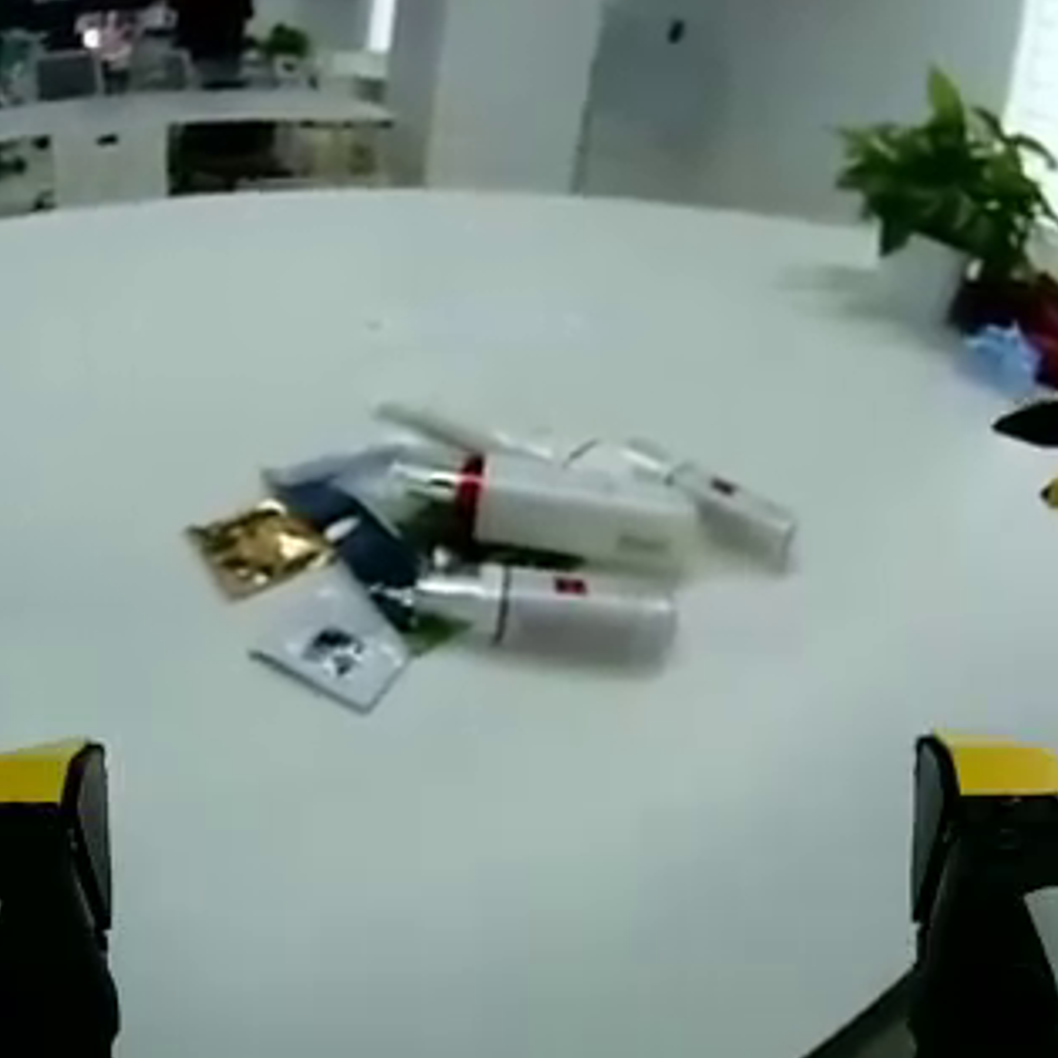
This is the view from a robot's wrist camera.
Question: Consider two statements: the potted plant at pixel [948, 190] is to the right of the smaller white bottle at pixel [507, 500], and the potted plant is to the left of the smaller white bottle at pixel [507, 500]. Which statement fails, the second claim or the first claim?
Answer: the second claim

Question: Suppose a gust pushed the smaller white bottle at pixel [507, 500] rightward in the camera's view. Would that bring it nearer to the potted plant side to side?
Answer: yes

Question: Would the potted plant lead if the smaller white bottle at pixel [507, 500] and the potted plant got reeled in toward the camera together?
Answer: no

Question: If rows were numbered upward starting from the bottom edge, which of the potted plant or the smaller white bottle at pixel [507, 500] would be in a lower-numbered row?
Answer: the smaller white bottle

